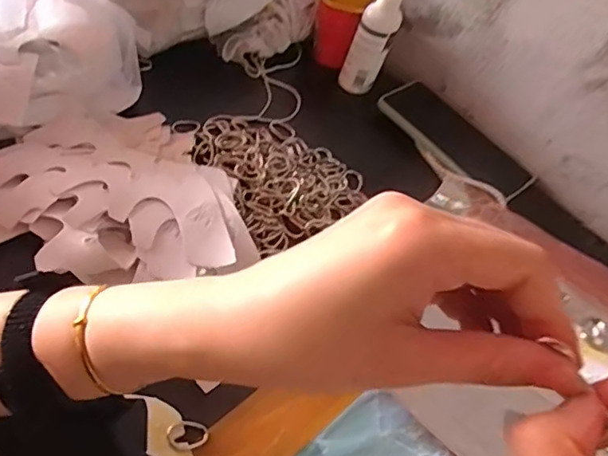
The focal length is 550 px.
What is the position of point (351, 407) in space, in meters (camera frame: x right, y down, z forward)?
(0.032, 0.132, 0.416)

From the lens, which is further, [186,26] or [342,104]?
[342,104]

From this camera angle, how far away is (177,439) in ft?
1.199

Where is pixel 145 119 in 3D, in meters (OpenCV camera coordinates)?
(-0.156, -0.107, 0.520)

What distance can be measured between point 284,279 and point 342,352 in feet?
0.108

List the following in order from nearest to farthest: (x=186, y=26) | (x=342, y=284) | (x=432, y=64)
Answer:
(x=342, y=284) < (x=186, y=26) < (x=432, y=64)

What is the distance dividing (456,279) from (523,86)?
1.477 feet

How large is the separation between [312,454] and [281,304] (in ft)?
0.767

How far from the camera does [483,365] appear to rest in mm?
201

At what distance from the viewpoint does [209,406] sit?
0.388 meters

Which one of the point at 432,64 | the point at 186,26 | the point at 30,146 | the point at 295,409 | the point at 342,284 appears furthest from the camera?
the point at 432,64

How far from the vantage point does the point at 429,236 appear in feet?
0.634

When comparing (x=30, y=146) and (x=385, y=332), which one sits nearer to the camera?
(x=385, y=332)

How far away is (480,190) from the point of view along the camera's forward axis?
1.858ft

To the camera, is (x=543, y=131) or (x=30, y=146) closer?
(x=30, y=146)

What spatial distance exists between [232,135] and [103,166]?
0.142 metres

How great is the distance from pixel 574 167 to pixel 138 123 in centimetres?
42.6

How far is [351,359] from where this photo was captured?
7.84 inches

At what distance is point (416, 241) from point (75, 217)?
304 millimetres

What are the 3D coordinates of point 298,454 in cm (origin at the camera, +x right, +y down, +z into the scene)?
(-0.6, 15.9, 39.1)

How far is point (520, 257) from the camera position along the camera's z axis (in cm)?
19.8

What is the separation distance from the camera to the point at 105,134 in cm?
49.1

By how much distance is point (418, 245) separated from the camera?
192 millimetres
